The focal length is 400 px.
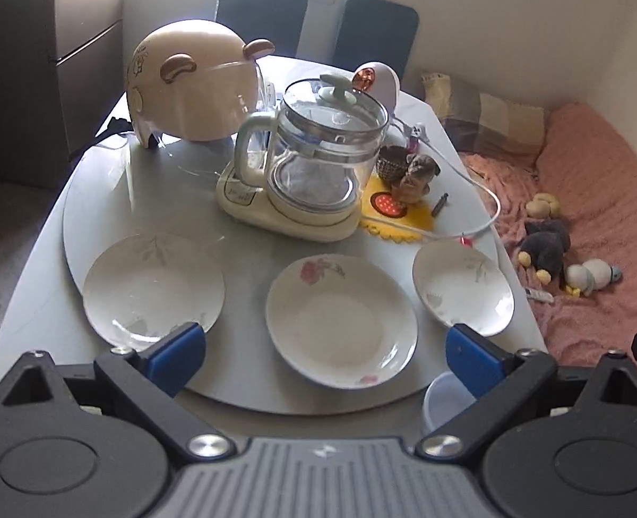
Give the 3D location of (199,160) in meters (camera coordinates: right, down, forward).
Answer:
(-0.219, -0.179, 0.699)

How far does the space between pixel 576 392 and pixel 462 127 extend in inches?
72.31

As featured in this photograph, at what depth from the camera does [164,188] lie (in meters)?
0.633

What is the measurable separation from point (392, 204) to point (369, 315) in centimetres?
27.2

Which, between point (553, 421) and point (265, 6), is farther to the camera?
point (265, 6)

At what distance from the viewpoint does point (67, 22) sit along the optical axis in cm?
102.8

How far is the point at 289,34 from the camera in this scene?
4.632 ft

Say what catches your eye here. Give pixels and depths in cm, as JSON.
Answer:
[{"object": "grey turntable", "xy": [242, 391], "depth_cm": 45.0}, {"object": "yellow mat", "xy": [409, 227], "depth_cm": 69.4}, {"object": "pale blue plastic bowl", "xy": [436, 401], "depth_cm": 49.1}, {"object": "pink flower", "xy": [312, 272], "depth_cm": 55.4}, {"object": "beige bear-eared helmet", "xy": [195, 96], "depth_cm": 56.3}]

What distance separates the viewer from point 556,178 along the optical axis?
5.528 ft

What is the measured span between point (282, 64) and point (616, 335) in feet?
4.924

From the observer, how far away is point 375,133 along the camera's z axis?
1.671ft

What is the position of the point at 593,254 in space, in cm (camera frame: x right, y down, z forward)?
(114.0, -0.2, 137.8)

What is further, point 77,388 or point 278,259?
point 278,259

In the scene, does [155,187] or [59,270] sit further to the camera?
[155,187]

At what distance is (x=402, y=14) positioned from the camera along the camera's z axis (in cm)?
150.6

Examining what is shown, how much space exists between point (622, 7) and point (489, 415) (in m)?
2.387

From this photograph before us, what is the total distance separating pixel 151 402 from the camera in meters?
0.074

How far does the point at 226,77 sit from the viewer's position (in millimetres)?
573
